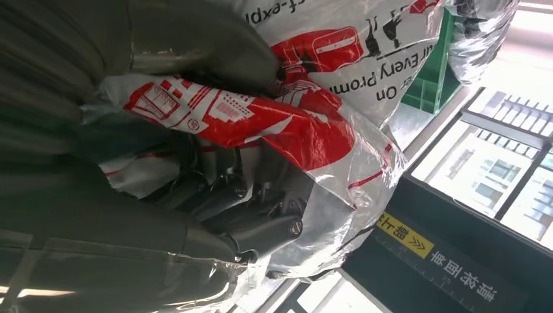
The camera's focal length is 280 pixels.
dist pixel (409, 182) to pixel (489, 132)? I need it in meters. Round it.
2.4 metres.

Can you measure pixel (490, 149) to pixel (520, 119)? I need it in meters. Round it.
0.3 metres.

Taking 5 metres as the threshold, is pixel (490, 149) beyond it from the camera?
No.

